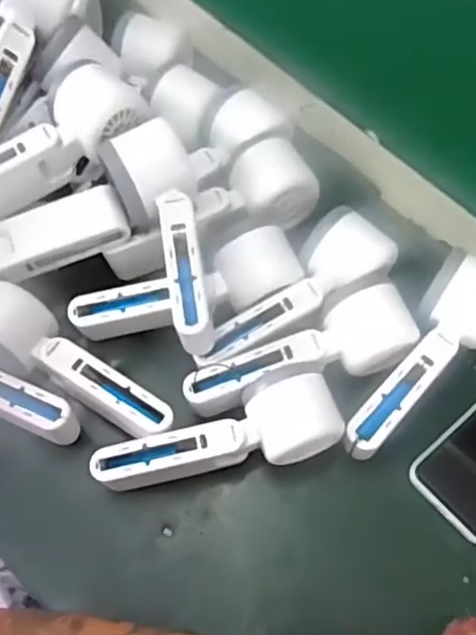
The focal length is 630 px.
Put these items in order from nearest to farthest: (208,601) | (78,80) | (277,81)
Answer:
(208,601) < (78,80) < (277,81)

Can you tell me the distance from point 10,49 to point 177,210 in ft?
0.562

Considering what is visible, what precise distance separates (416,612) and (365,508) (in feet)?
0.245

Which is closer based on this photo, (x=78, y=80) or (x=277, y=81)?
(x=78, y=80)

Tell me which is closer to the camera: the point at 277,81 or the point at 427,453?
the point at 427,453

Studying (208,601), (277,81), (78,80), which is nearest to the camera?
(208,601)

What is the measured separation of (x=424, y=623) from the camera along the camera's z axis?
0.388 metres

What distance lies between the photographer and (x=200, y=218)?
481mm

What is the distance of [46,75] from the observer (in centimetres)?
49.5

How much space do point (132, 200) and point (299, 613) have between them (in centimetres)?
30.5

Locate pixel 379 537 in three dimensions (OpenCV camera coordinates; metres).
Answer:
(0.097, 0.151, 0.414)

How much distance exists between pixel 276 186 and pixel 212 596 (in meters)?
0.294

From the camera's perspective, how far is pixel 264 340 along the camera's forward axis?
0.440m

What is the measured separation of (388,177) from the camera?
539 millimetres

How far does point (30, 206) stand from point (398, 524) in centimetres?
34.5

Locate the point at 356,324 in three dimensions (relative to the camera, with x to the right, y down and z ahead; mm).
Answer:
(83, 7, 440)

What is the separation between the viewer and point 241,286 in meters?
0.458

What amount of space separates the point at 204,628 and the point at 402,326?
24.3 cm

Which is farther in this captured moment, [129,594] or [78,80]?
[78,80]

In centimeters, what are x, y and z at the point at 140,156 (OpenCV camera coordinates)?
(-6.5, -10.5, 44.8)

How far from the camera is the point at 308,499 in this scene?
0.425 meters

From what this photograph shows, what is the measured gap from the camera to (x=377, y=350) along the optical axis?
0.437 meters

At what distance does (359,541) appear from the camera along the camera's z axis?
41.4 cm
